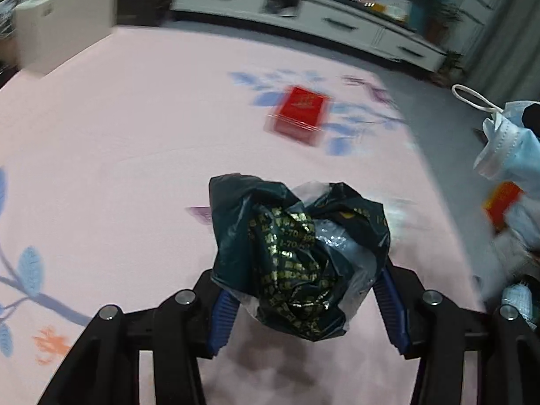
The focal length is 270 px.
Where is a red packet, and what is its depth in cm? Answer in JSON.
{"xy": [302, 115], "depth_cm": 31.0}
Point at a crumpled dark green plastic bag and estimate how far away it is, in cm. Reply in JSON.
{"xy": [295, 251], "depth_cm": 9.1}
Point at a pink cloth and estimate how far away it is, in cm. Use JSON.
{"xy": [118, 158], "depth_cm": 21.2}
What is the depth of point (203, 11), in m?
1.429
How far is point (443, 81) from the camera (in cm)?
216.4
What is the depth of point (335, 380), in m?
0.152
